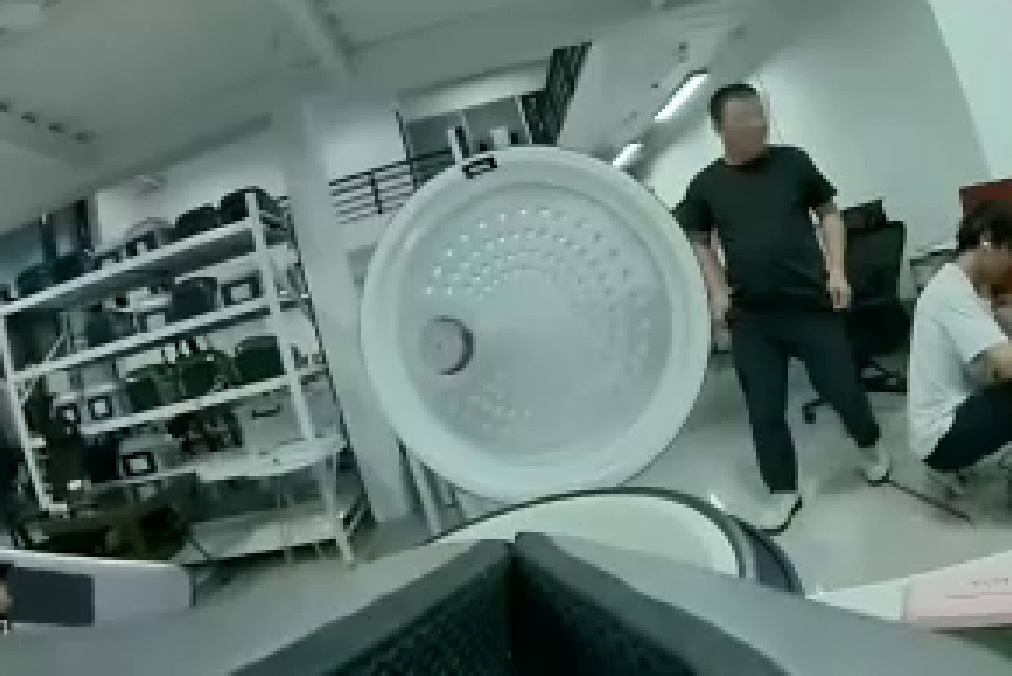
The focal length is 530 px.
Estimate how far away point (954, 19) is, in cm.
228.3
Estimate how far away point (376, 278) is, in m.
0.416
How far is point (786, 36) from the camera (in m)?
3.675
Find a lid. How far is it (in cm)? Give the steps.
Position in the image: (534, 313)
Endpoints: (361, 356), (701, 288)
Size in the image = √((701 - 361)² + (356 - 288)²) = 347 px
Physical size ≈ 26.7 cm
Depth = focal length × physical size / size in the image = 530 × 26.7 / 347 = 40.8 cm
